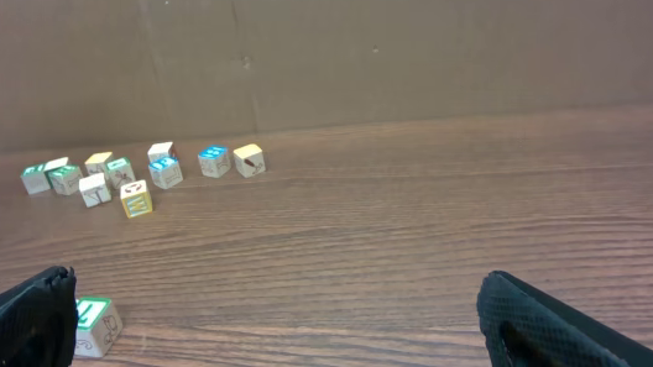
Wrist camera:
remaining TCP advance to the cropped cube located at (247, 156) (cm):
39
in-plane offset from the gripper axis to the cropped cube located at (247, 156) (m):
left 0.05 / down 0.16
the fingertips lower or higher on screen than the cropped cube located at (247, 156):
lower
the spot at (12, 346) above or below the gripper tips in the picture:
below
